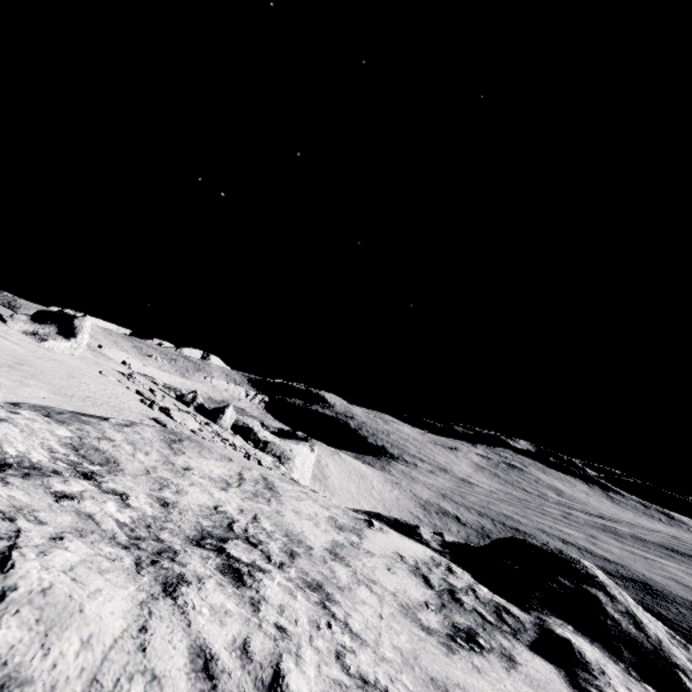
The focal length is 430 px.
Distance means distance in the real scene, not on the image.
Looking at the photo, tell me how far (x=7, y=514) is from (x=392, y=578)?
288 inches

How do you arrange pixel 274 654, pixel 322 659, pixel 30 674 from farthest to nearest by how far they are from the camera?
pixel 322 659 → pixel 274 654 → pixel 30 674

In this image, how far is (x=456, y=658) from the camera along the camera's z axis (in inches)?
270

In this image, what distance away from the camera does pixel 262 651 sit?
4209 mm

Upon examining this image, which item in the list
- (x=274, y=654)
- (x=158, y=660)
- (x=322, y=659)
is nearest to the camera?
(x=158, y=660)

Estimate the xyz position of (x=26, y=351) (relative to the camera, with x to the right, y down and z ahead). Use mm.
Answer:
(-12444, 302, 16126)

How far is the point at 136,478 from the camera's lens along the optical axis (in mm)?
7738

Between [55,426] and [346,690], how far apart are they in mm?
7127

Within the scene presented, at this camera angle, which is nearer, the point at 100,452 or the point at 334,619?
the point at 334,619

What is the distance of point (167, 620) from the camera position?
3.76 metres

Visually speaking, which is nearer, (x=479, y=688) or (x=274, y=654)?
(x=274, y=654)

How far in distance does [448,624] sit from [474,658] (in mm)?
941

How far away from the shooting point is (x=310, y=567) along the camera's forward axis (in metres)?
7.44

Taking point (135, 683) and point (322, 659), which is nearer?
point (135, 683)

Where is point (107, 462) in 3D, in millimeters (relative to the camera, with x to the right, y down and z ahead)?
(-4554, 2252, 7814)

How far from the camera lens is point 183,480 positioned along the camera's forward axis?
28.6 ft

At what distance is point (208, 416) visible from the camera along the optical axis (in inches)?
1653

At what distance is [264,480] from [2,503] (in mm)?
7840

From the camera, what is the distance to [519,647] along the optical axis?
837cm

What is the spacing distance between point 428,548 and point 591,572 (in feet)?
16.6

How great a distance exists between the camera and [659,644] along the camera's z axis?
10.6m

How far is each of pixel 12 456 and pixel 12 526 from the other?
2.41 meters

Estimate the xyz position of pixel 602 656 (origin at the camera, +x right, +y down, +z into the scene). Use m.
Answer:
(5.74, 7.03, 9.32)
